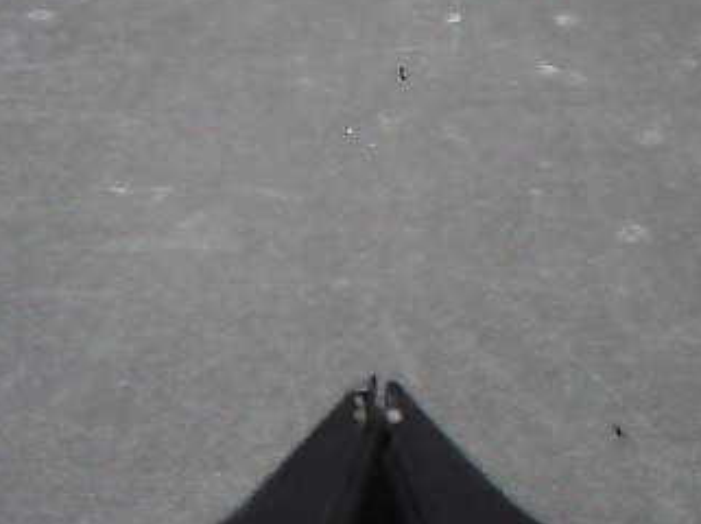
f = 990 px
The spot at (256, 437) appears at a camera distance of 291 millimetres.
Between the spot at (119, 387) and the spot at (108, 140), the lens is nearest to the spot at (119, 387).
From the spot at (16, 346) to the spot at (339, 108) it is 199 millimetres.
The camera is separated from the spot at (339, 108) by 463 millimetres.
The image puts the spot at (374, 380) at a depth of 301 millimetres.
